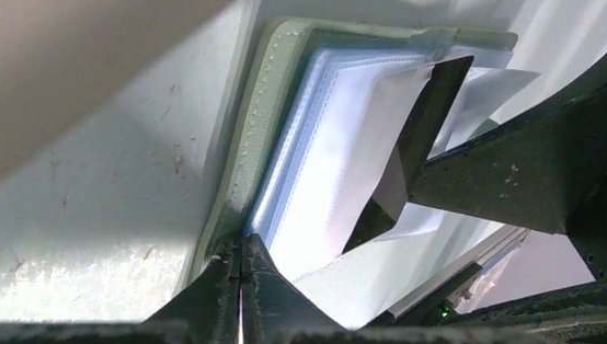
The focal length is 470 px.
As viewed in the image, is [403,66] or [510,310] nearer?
[510,310]

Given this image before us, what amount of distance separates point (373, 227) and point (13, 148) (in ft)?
0.488

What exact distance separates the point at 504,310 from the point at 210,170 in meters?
0.085

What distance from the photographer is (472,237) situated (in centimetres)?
43.8

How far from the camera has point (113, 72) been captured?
0.088m

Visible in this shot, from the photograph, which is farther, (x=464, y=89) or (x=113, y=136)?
(x=464, y=89)

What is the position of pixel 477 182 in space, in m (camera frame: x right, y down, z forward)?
(0.072, 0.004, 0.207)

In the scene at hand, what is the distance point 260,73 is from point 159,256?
5.8cm

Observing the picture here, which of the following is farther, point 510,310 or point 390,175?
point 390,175

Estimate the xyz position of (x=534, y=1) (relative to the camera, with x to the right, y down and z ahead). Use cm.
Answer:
(10.3, -7.7, 22.8)

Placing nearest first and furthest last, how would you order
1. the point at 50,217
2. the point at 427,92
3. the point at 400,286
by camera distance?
the point at 50,217 → the point at 427,92 → the point at 400,286

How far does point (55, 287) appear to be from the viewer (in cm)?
10.6

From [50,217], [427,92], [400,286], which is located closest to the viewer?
[50,217]

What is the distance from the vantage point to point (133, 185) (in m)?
0.108

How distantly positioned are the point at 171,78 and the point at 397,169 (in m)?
0.110

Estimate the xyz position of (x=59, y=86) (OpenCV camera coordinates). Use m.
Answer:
(-0.044, -0.016, 0.081)

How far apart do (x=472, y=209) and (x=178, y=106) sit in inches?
6.00

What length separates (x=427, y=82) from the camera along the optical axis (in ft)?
0.550

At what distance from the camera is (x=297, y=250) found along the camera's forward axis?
16.9 cm

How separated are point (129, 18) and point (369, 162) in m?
0.103

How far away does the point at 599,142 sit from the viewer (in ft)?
0.650

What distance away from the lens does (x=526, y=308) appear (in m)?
0.125

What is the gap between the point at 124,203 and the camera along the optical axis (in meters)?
0.108
